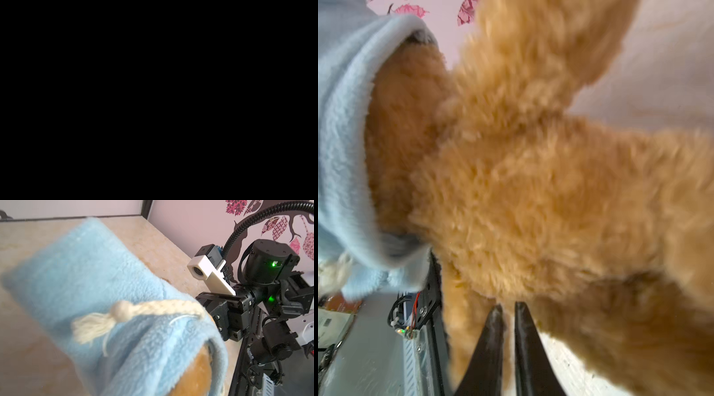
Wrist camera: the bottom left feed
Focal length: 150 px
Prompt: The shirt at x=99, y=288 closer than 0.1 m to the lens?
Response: yes

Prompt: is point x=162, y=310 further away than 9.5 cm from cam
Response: no

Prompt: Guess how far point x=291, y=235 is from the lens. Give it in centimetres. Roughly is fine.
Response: That's 51 cm.

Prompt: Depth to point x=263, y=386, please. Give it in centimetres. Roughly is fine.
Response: Its depth is about 40 cm.

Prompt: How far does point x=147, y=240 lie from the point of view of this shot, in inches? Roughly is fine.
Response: Roughly 26 in.

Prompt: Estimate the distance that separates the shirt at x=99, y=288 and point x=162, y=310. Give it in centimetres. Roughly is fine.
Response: roughly 3 cm

